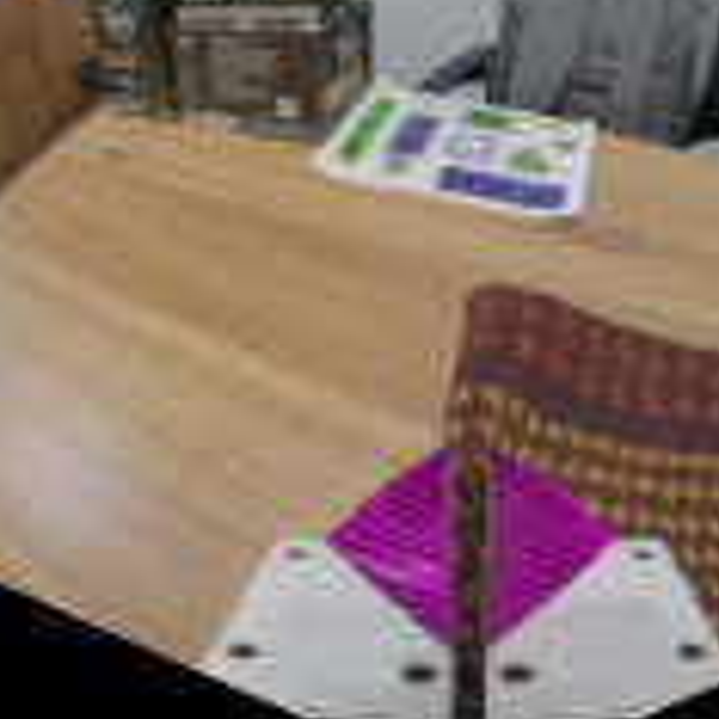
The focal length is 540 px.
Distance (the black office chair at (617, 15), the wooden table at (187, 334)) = 28.3 in
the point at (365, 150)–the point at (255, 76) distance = 4.1 in
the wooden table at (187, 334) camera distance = 11.6 in
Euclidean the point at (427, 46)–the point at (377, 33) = 6.5 in
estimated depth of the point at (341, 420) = 10.2 in
